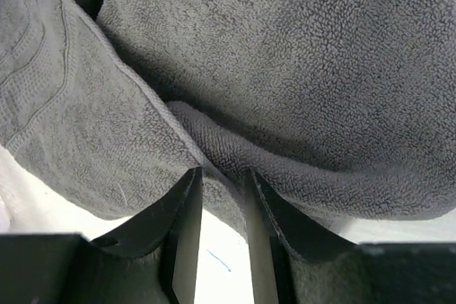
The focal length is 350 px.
Operator: Is the arm lined up on the grey towel @ (x=295, y=39), give or take 0.04 meters?
Robot: No
Operator: how far in front of the tool tip is the grey towel @ (x=295, y=39), along the approach
Give it in metres.
Robot: 0.025 meters
